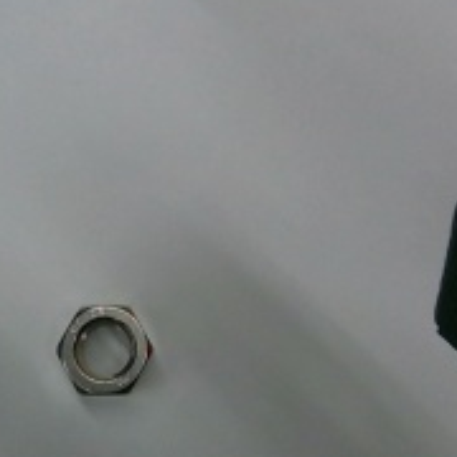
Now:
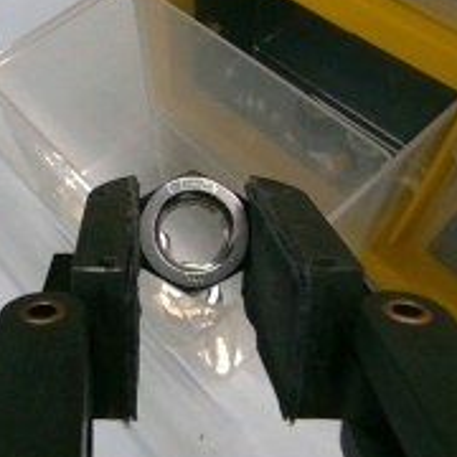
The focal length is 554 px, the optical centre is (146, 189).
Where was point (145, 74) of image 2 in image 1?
out of view
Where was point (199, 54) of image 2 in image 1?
out of view
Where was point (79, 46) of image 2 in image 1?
out of view
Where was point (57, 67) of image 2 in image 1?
out of view
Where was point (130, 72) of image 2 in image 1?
out of view
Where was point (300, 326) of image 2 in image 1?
on the gripper
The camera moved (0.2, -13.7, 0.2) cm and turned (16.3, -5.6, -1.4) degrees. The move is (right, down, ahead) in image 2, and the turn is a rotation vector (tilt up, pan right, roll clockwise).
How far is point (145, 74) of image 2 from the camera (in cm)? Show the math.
Match in image 1: out of view, so can't triangulate
Depth by eye ≈ 24.6 cm
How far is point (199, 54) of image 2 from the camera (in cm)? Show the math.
Match in image 1: out of view, so can't triangulate
Depth by eye ≈ 20.2 cm
